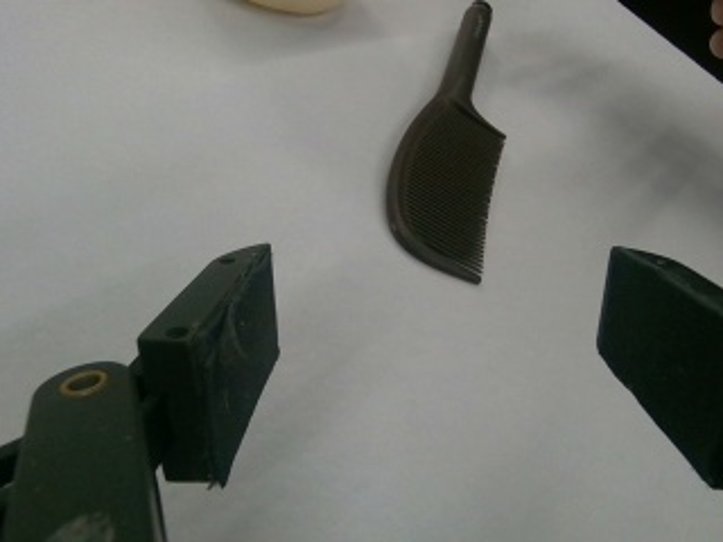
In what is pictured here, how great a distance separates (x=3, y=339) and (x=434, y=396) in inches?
5.06

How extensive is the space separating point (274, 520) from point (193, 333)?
0.089 meters

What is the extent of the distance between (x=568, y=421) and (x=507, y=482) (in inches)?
1.60

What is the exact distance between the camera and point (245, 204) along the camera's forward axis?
0.188 metres

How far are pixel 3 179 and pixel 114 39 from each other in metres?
0.086

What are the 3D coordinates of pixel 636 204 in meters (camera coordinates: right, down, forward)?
(0.170, -0.041, 0.294)

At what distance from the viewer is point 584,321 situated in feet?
0.719

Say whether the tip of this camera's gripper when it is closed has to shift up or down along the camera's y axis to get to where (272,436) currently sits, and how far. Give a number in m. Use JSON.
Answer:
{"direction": "down", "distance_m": 0.046}

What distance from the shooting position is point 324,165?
214 mm

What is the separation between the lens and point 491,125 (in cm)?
26.6

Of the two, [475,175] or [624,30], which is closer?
[475,175]

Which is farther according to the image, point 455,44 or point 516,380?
point 455,44

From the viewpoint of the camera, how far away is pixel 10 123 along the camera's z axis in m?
0.171

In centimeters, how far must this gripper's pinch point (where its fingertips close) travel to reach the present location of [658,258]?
4.6

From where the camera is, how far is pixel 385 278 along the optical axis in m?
0.192

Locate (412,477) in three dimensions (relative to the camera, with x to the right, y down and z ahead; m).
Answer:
(0.016, 0.065, 0.152)

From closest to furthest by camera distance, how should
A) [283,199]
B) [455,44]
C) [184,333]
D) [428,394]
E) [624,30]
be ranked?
[184,333], [428,394], [283,199], [455,44], [624,30]

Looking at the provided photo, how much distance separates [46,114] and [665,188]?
0.345 m

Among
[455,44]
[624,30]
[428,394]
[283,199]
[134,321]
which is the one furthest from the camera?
[624,30]

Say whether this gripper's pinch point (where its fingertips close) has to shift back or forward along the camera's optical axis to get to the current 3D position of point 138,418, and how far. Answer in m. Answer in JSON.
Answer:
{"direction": "back", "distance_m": 0.052}

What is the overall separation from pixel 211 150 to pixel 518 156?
0.553 feet

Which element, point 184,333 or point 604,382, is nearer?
point 184,333

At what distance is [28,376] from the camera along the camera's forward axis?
131 millimetres

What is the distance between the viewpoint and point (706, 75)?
1.541 feet

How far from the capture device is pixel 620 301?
0.101 m

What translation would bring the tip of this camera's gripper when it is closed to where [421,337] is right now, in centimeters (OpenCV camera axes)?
(0.6, 2.3, 7.2)

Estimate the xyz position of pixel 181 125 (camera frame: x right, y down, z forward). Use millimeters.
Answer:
(-71, -58, 198)
